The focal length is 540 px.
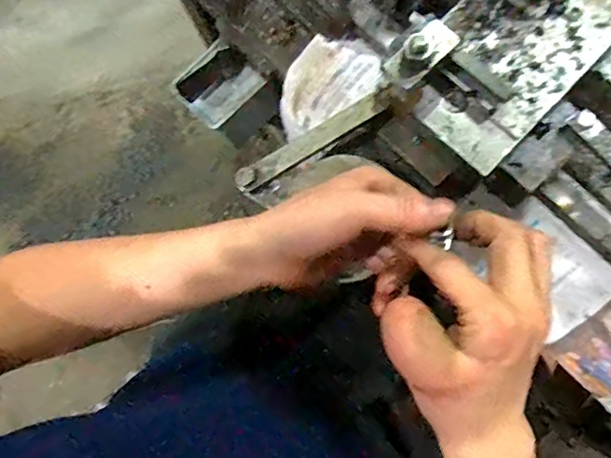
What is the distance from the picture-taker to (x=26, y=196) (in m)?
1.429

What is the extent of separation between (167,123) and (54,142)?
0.281 meters

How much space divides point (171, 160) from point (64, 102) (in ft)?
1.098

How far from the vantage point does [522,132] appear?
388mm

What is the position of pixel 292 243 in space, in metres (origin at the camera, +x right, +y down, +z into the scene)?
(-0.006, 0.007, 0.297)

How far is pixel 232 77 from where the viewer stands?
0.689m

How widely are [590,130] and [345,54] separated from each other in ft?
0.926

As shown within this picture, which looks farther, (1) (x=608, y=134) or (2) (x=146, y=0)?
(2) (x=146, y=0)

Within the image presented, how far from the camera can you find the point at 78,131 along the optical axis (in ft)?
4.757

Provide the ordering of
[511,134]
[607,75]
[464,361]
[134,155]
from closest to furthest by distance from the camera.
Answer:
[464,361], [511,134], [607,75], [134,155]

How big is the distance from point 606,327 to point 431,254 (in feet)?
1.103

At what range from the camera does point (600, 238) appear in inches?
17.53

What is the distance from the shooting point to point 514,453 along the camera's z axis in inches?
11.20

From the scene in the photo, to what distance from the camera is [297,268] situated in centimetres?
31.3

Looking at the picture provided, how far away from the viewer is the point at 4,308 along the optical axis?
34.1cm

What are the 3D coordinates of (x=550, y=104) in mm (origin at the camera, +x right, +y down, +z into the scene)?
(190, -97, 391)

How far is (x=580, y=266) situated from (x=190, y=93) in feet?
1.619

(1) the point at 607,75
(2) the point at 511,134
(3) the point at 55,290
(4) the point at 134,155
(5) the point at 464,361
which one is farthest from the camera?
(4) the point at 134,155

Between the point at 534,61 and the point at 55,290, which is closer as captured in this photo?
the point at 55,290

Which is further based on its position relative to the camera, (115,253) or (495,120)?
(495,120)

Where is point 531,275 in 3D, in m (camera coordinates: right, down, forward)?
(0.120, 0.024, 0.273)

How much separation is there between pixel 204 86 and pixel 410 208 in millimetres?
461

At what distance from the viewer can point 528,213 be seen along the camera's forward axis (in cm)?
53.4
